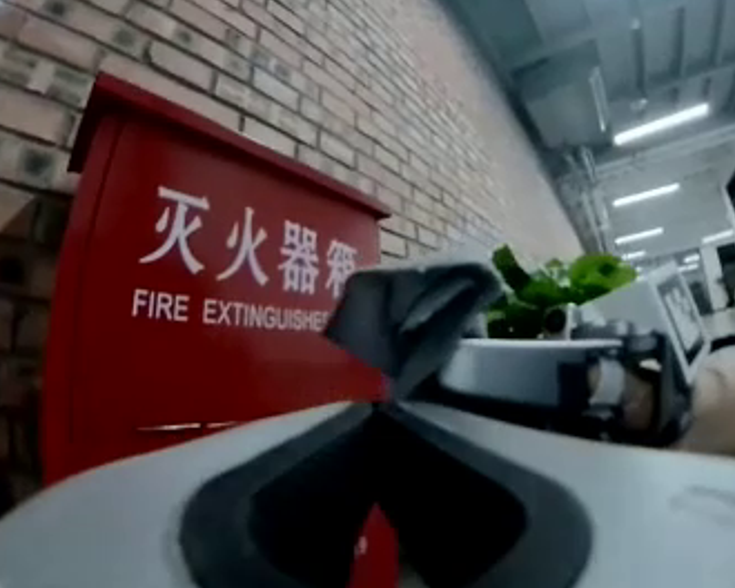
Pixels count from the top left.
* **range to the box at [192, 344]:** 23 cm
* **depth to point [203, 355]:** 24 cm
* **depth to the cloth at [413, 308]:** 12 cm
* **lens-to-point [319, 25] distance:** 69 cm
* **estimated 3D distance, the cloth at [413, 308] to point [319, 25]:** 90 cm
* **sensor-to-point [522, 45] distance:** 231 cm
